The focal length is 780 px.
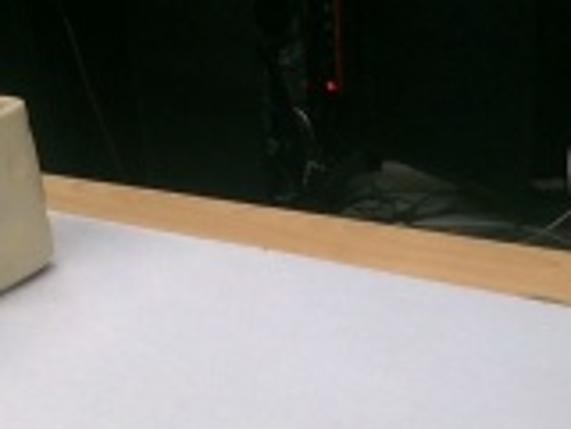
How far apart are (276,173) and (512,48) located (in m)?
0.58

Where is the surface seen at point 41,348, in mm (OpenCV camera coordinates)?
(-130, 72, 398)

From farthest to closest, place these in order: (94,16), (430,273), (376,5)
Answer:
(376,5) → (94,16) → (430,273)

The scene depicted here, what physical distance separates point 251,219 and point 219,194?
1.22 metres

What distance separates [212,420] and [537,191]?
1.70m

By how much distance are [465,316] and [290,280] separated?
0.10 meters

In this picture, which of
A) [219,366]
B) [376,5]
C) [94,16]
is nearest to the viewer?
[219,366]

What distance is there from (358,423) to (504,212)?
182.5 centimetres

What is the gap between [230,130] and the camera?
174.9 cm

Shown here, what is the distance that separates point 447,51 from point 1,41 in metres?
1.07

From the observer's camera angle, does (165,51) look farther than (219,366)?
Yes

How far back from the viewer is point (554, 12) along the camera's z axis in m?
1.78

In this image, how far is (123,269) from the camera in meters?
0.48

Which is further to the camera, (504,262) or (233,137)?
(233,137)

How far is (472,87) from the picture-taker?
196.0 cm

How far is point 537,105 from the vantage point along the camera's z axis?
6.022 ft

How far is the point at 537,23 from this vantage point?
1.76 meters

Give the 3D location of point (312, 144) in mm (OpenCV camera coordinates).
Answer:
(60, -183, 2122)

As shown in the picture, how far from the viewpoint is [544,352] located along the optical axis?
0.38m

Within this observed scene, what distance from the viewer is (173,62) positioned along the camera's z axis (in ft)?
5.41

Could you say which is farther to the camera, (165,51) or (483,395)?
(165,51)

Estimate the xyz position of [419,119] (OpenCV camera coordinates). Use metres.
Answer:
(0.335, -0.245, 2.152)

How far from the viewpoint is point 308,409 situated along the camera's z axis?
343 mm
